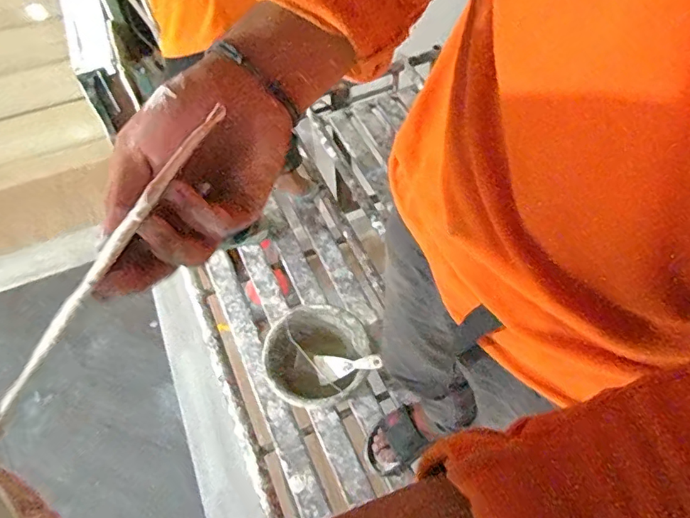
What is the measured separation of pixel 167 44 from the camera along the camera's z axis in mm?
918

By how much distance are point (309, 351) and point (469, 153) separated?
998mm

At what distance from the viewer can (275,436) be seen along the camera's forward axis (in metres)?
1.262

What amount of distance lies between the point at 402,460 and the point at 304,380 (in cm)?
30.7

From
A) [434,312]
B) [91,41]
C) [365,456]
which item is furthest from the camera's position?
[91,41]

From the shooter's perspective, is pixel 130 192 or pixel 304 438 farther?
pixel 304 438

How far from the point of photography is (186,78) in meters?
0.269

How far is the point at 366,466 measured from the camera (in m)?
1.209

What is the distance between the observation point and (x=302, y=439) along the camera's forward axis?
126.1 centimetres

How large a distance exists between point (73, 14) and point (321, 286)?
1.281 m

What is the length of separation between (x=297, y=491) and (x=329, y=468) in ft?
0.322

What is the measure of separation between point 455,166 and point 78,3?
1903 millimetres

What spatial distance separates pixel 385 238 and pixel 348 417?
579 mm

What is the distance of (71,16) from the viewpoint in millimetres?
1705

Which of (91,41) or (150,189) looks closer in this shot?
(150,189)

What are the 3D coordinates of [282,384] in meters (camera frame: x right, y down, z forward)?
(-0.151, 0.304, 1.200)

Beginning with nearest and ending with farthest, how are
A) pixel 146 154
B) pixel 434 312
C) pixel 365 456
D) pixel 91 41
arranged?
1. pixel 146 154
2. pixel 365 456
3. pixel 434 312
4. pixel 91 41

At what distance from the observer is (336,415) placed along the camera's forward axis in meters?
1.302

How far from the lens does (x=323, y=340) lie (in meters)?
1.263

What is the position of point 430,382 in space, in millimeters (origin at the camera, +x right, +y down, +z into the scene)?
(224, 324, 1285)

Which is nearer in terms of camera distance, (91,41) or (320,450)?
(320,450)

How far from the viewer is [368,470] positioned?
120.1 centimetres

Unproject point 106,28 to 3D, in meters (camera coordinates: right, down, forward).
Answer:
(-0.863, -0.835, 1.793)
